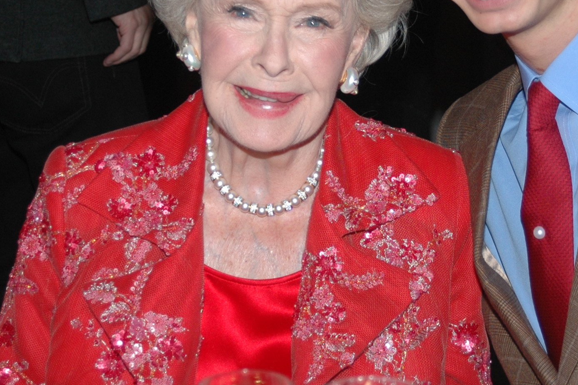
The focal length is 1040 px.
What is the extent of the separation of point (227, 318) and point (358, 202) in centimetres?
28

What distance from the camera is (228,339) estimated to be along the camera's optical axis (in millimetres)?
1683

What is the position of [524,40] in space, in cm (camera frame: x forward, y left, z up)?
(156, -36, 23)

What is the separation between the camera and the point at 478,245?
166 centimetres

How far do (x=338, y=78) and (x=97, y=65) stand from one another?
964mm

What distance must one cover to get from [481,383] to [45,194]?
0.74 meters

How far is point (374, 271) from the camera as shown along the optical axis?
5.30 feet

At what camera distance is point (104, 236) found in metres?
1.65

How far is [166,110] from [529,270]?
2.46 metres

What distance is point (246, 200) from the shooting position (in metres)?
1.77

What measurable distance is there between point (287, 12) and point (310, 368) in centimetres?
54

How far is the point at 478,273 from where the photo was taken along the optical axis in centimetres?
164

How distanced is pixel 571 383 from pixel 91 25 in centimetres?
142

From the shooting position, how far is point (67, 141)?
248 centimetres

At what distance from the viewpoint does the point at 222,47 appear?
163 centimetres

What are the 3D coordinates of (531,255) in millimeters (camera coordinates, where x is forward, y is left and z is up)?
(1563, -364, -94)

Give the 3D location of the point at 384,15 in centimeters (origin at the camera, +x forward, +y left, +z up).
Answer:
(171, -16, 29)

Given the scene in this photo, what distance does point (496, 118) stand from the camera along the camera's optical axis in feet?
5.66
